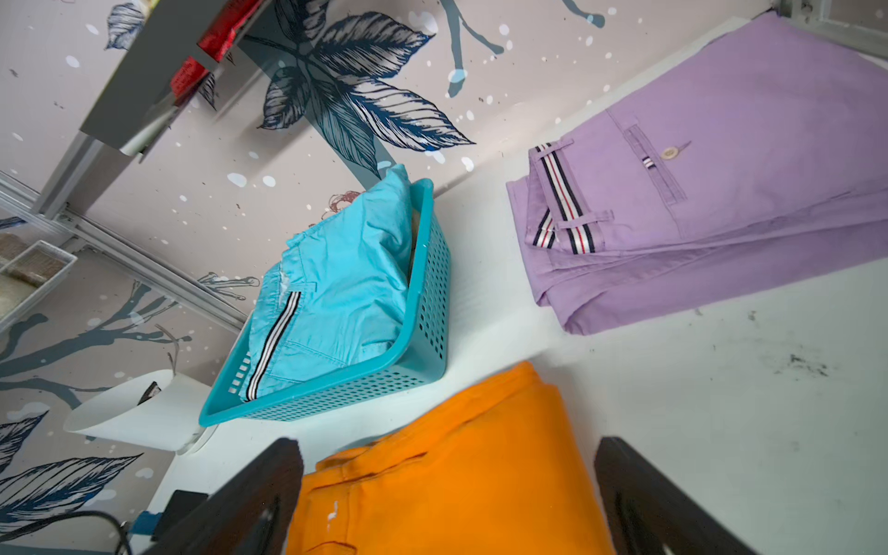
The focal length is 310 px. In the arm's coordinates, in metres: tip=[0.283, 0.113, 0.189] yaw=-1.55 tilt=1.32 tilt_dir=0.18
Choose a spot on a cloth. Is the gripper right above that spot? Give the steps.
Cloth: pixel (476, 480)
Where the gripper would land: (582, 536)
Gap right in the image ≈ -0.066 m
Gap up in the image ≈ 0.036 m
Image right, in the arm's axes = (cos(yaw), sin(yaw)) = (cos(-1.55), sin(-1.55)) = (0.021, -1.000)
Image up, in the arm's axes = (-sin(yaw), cos(yaw)) = (1.000, 0.021)
Move = gap right · image right + gap up · image up = -0.066 · (0.021, -1.000) + 0.036 · (1.000, 0.021) = (0.035, 0.067) m
New position = tip + move = (0.283, 0.113) + (0.035, 0.067) = (0.318, 0.180) m
Distance to move = √(0.035² + 0.067²) = 0.076 m
Lined up (within 0.02 m)? 0.076 ≥ 0.02, so no
